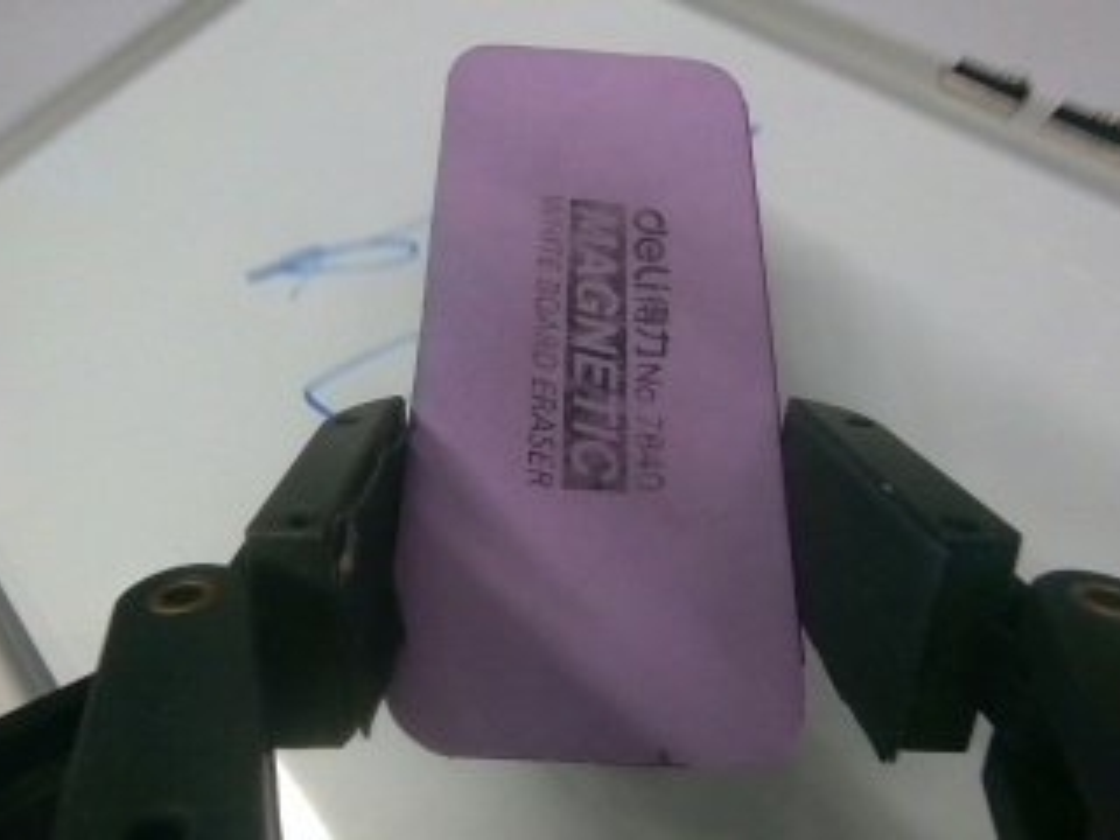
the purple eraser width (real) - 0.05 m
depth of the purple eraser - 0.09 m
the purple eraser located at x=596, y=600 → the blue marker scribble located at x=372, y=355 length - 0.11 m
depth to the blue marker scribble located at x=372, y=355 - 0.18 m
